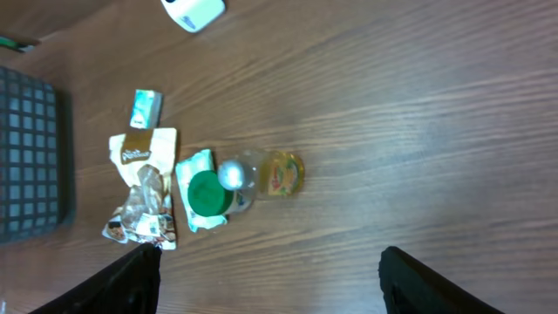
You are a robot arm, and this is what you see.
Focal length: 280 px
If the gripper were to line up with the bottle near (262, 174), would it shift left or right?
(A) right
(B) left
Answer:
B
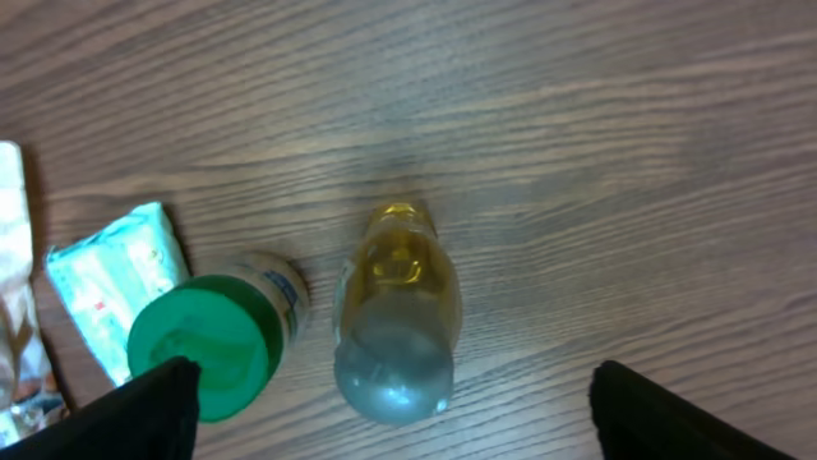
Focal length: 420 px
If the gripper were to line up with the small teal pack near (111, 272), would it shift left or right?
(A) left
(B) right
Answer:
A
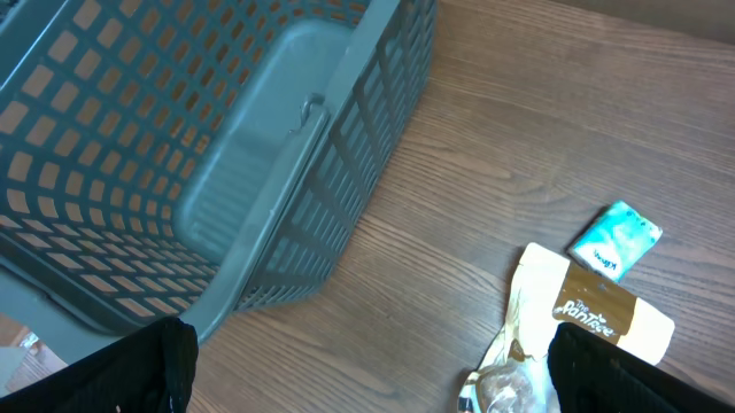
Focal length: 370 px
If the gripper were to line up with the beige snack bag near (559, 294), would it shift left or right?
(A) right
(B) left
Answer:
A
